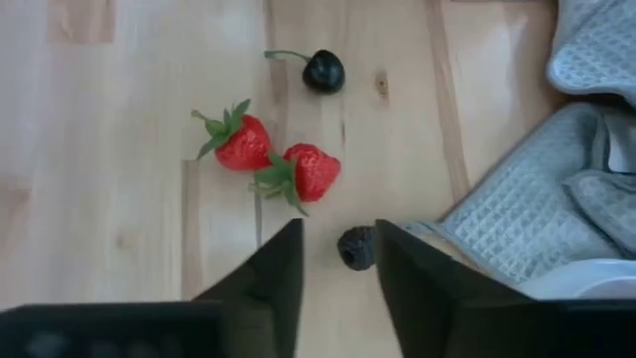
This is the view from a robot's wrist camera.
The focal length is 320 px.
How far should the end effector advance along its axis to be level with the dark berry? Reply in plain English. The fingertips would come level with the dark berry after a forward move of 56 mm.
wrist view, how much up or down to line the jaws with the dark berry? Reply in plain English. In gripper coordinates, the vertical delta from the gripper's pointing axis to the dark berry is 41 mm down.
Looking down from my wrist, is the dark berry off to my left? Return a boolean. false
